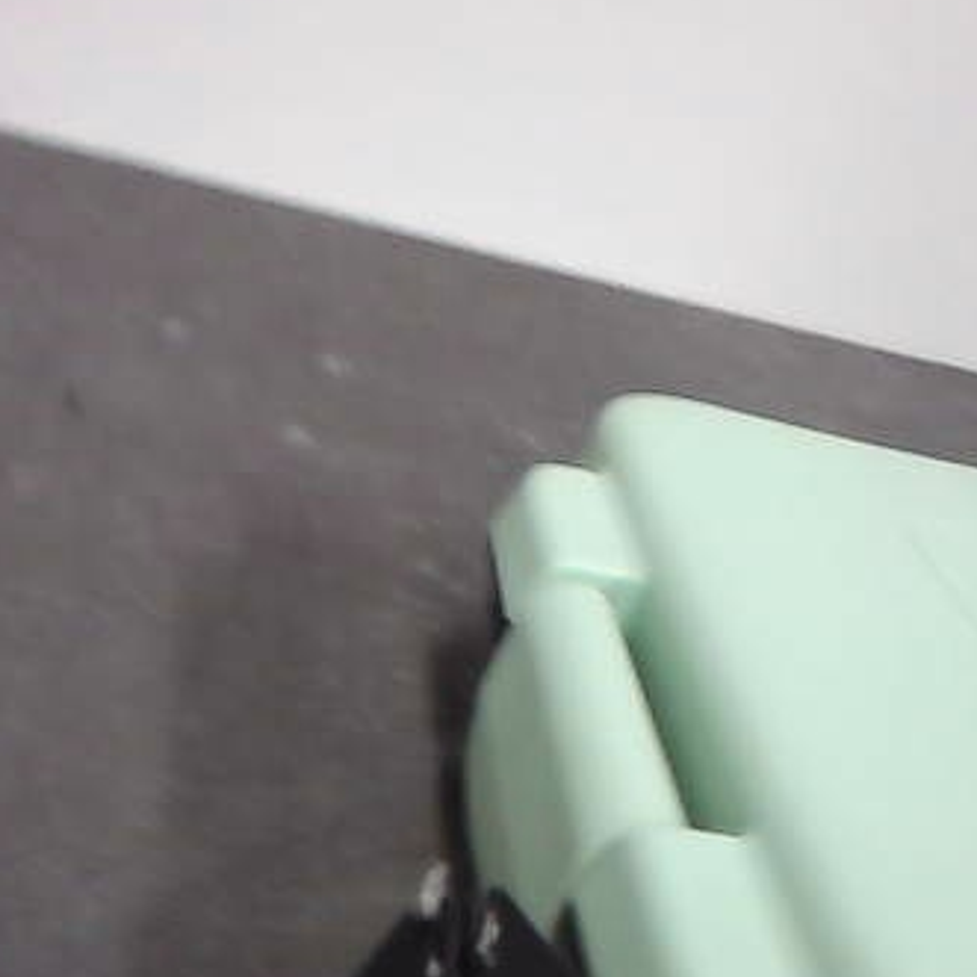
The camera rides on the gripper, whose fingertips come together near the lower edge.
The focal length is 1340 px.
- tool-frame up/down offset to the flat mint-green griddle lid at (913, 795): Down: 0.037 metres.
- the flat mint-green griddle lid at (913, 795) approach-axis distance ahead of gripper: 0.097 metres.
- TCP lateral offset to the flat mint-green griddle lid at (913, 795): Right: 0.075 metres.
